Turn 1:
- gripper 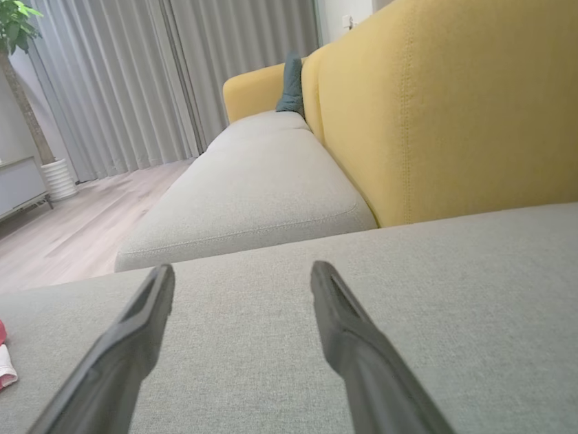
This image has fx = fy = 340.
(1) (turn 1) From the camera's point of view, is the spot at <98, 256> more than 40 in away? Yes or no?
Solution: yes
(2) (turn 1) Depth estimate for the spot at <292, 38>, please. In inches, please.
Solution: Depth: 138.4 in.
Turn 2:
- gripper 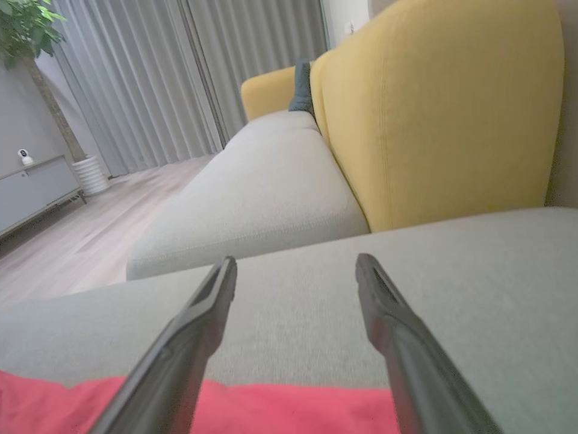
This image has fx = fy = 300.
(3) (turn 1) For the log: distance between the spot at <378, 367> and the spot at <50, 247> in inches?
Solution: That's roughly 90.3 in.
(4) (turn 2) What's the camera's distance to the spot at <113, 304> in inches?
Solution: The depth is 16.6 in.
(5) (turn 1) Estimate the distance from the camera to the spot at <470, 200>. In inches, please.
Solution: It's 23.0 in away.
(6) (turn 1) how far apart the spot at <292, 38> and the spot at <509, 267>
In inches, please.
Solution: It's about 143.7 in.
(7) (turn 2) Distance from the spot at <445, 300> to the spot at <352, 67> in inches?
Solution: It's about 18.7 in.
